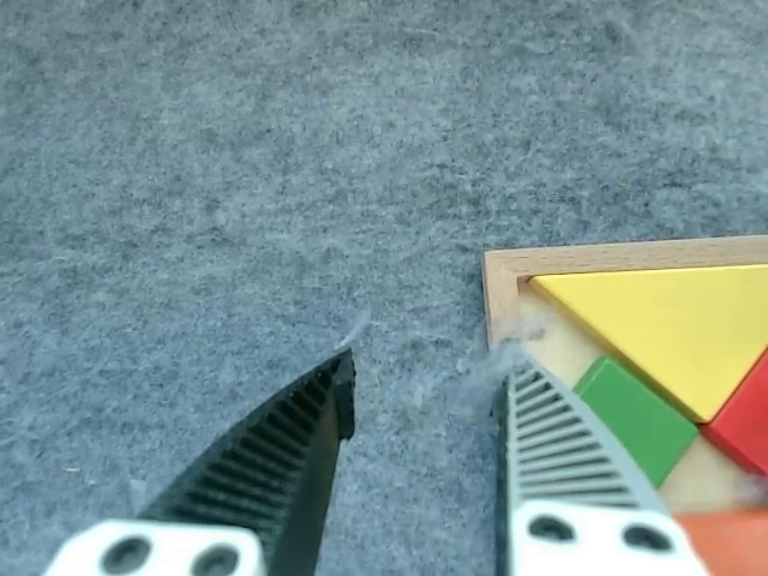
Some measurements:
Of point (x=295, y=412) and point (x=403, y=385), point (x=403, y=385) is lower.
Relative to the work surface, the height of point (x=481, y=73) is 0.000 m.
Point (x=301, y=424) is 0.072 m above the work surface.
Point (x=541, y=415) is 0.074 m above the work surface.
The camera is 0.182 m above the work surface.
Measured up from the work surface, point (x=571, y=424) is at 0.076 m.
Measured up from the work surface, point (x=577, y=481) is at 0.090 m.
